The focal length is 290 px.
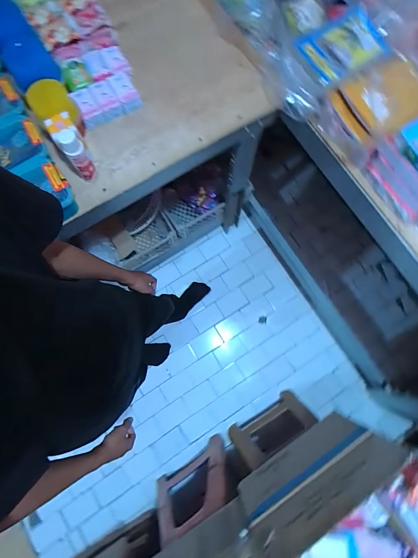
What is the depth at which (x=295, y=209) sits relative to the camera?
5.242 feet

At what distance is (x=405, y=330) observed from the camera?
1.34 m

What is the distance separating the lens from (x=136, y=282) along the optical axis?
0.72 metres

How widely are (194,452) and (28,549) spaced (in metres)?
0.77

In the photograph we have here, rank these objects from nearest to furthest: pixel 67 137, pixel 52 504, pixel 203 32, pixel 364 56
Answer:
pixel 67 137
pixel 364 56
pixel 203 32
pixel 52 504

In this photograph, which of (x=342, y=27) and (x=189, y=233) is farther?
(x=189, y=233)

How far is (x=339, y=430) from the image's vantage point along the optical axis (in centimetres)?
83.6

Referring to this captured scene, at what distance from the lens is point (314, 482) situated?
0.66 meters

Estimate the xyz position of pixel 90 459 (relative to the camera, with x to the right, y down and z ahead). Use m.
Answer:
(-0.236, 0.358, 0.572)

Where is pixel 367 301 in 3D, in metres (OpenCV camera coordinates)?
(0.793, 0.114, 1.447)

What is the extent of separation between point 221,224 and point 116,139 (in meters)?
0.80

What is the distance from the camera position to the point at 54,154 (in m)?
0.69

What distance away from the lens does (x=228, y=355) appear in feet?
4.55

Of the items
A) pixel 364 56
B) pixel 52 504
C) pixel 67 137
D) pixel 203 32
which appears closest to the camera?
pixel 67 137

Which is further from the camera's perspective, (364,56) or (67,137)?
(364,56)

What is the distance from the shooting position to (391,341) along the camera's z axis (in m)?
1.38

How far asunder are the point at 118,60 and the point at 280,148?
3.256 ft

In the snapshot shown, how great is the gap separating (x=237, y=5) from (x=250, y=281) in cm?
101.6

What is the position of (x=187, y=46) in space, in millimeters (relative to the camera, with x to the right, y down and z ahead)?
(-64, -700, 869)

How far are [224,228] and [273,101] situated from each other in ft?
2.53

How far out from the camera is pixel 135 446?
1.28m

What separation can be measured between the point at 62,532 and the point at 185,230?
54.15 inches

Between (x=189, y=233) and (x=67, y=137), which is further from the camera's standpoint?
(x=189, y=233)
